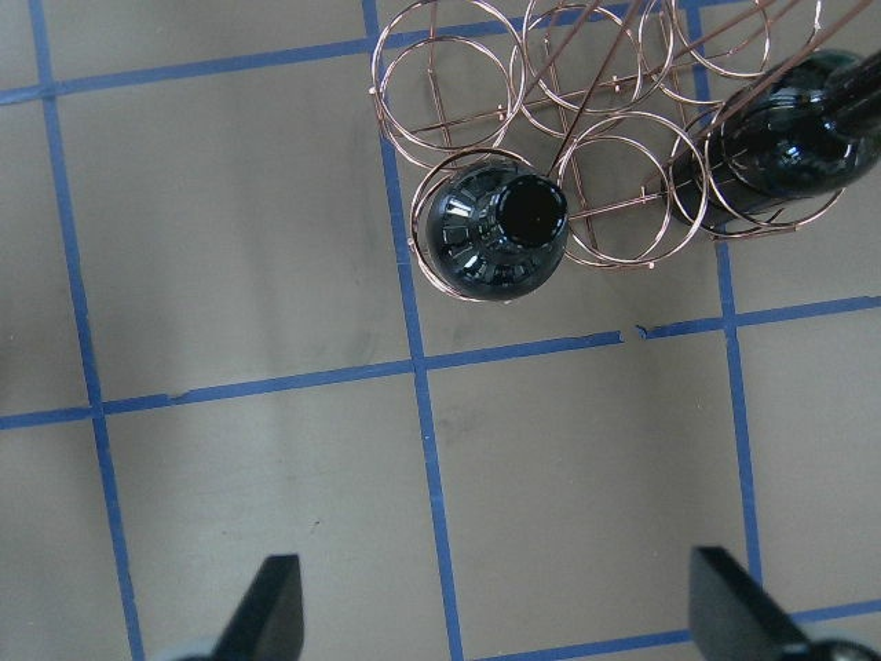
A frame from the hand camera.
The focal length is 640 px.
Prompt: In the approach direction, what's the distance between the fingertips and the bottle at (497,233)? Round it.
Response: ~8 cm

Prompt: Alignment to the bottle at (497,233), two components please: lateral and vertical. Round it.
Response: 1 cm to the right and 9 cm up

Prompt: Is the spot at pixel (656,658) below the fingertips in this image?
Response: yes

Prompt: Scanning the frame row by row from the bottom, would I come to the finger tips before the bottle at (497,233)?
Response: yes

